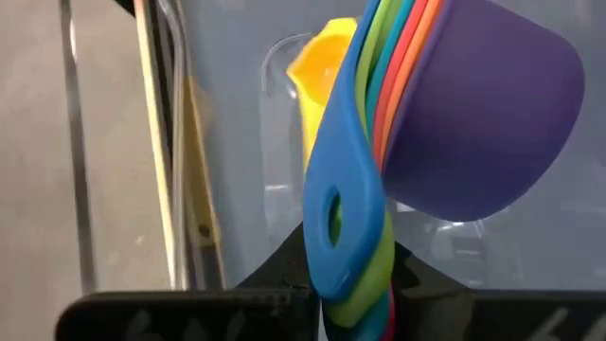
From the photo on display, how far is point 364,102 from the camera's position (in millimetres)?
73

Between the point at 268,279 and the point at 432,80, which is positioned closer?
the point at 268,279

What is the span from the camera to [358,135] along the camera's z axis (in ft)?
0.21

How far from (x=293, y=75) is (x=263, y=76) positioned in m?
0.05

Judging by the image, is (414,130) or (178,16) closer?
(414,130)

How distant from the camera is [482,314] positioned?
0.116ft

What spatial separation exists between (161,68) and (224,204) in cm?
12.3

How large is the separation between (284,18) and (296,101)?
0.227ft

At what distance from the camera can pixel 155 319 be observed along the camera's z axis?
0.04 m

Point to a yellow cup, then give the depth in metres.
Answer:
(322, 66), 0.183 metres

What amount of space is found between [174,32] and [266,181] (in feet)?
0.50

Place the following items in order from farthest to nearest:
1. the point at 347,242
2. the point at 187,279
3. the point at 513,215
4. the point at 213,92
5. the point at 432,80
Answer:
the point at 213,92 > the point at 187,279 > the point at 513,215 > the point at 432,80 > the point at 347,242

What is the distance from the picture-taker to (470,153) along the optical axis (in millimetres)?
101

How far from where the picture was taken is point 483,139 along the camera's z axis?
0.321 feet

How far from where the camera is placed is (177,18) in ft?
0.85

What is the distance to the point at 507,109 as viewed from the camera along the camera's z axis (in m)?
0.10

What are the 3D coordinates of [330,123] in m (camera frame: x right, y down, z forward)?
(0.006, -0.012, 0.075)

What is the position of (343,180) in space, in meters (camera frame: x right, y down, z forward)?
(0.008, 0.001, 0.067)
